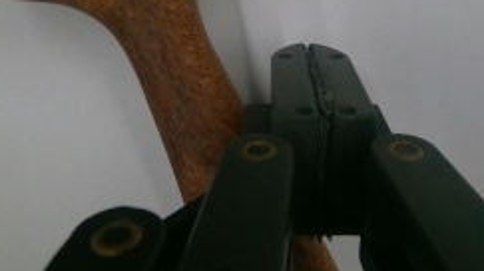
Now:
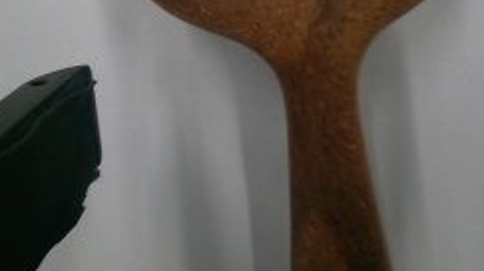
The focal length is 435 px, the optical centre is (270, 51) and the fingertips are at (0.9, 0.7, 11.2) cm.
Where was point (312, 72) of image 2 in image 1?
[134, 14]
